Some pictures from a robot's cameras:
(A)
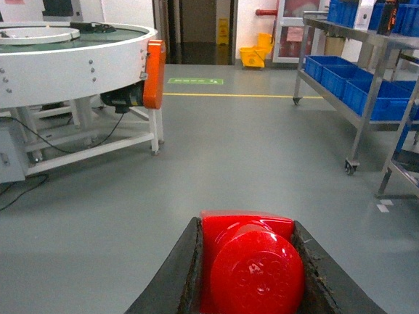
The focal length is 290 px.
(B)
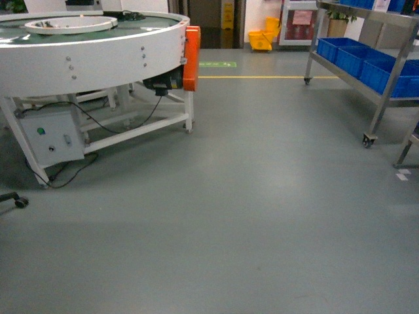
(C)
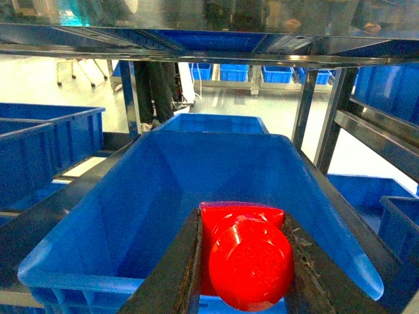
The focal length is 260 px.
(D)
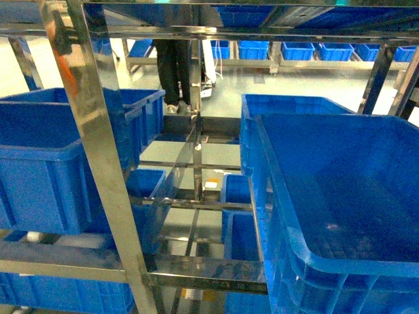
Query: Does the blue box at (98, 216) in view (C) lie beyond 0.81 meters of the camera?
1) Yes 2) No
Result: 2
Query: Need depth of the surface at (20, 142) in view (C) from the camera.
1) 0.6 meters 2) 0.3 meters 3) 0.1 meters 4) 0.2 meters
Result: 1
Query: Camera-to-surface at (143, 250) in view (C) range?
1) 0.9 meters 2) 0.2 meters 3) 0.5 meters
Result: 3
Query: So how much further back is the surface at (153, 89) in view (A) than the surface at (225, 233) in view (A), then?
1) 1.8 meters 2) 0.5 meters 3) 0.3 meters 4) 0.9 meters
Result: 1
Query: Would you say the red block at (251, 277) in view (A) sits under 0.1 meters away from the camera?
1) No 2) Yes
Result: 2
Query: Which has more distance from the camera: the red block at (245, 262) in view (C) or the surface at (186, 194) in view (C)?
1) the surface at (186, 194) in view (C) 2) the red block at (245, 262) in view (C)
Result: 1
